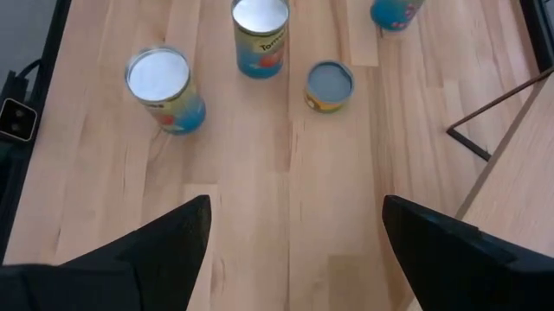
horizontal and vertical fingertip correction for the blue-labelled can at <393, 12>	right 16.1 cm and up 11.2 cm
distance camera to the blue-labelled can at <393, 12>	41.2 cm
